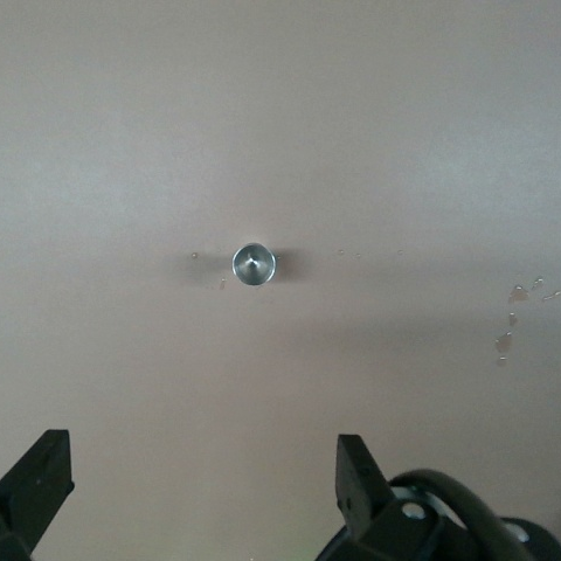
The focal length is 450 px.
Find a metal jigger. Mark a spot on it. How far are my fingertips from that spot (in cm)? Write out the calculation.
Where the fingertips would meet: pixel (204, 456), depth ~ 16.4 cm
Metal jigger: pixel (254, 263), depth ~ 62.2 cm
Ahead = object depth - fingertip depth = 62.2 - 16.4 = 45.8 cm
Right of the fingertips ~ 4.0 cm
Down from the fingertips ~ -9.2 cm
Distance = sqrt(ahead**2 + right**2 + down**2) = sqrt(45.8**2 + 4.0**2 + (-9.2)**2) = 46.9 cm
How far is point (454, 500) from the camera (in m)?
0.129
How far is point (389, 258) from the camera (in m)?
0.622
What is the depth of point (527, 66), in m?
0.579
